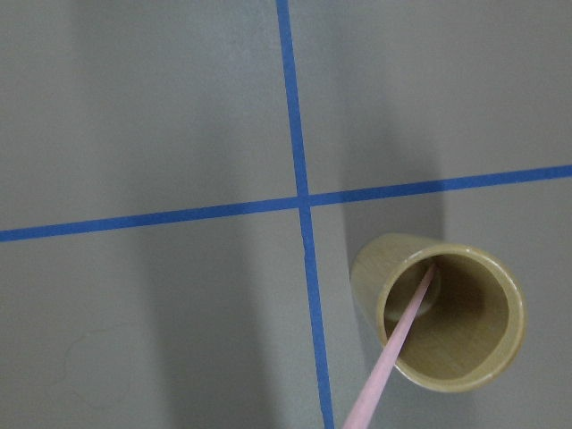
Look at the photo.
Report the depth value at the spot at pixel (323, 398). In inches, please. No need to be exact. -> Around 14 in
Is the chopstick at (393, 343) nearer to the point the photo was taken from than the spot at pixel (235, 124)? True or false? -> True
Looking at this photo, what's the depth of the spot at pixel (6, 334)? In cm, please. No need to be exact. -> Around 36 cm
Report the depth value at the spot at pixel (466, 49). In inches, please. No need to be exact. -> Around 14 in
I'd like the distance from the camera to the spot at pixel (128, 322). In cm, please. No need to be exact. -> Around 36 cm
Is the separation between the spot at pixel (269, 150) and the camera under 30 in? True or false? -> True
